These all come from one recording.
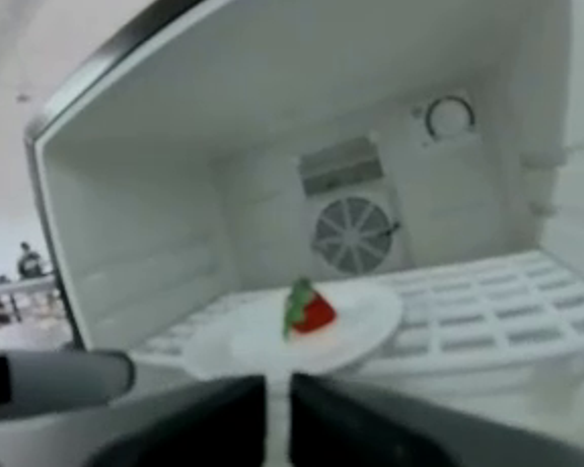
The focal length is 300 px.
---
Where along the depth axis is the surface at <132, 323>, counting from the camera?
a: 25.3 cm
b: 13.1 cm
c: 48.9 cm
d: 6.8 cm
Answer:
a
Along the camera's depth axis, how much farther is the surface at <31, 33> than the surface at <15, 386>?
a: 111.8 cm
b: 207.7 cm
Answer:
b
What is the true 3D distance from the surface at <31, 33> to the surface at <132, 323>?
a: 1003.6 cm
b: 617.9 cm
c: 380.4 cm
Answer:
c
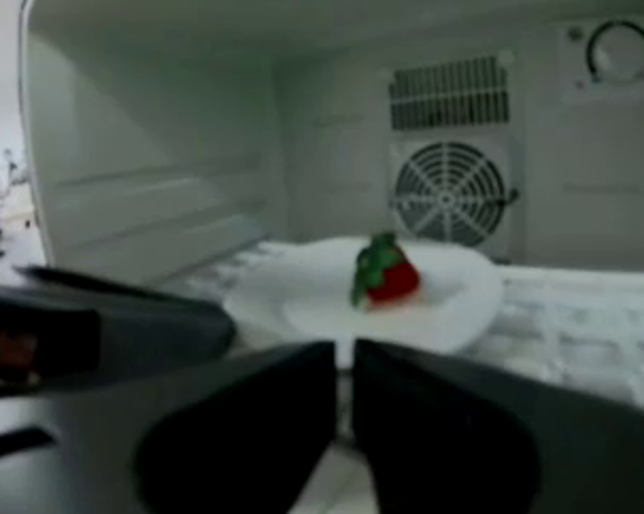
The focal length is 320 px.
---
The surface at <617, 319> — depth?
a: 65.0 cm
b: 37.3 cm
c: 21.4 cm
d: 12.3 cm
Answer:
d
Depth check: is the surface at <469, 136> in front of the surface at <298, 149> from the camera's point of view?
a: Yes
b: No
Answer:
a
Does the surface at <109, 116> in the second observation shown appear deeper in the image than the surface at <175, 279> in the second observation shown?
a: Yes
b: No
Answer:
b
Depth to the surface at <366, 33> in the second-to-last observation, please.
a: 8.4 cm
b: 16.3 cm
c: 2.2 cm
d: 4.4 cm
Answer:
b
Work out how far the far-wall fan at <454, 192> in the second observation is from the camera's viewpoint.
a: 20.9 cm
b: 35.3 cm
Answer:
a
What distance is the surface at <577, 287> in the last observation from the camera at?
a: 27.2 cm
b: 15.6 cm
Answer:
b
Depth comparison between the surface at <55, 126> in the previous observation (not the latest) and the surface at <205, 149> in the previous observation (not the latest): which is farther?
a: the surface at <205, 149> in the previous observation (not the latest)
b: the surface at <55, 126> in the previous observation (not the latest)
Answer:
a
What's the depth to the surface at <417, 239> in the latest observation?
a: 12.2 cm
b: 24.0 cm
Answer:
b
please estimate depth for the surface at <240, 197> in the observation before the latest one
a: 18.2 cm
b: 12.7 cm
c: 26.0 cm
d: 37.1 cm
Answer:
d
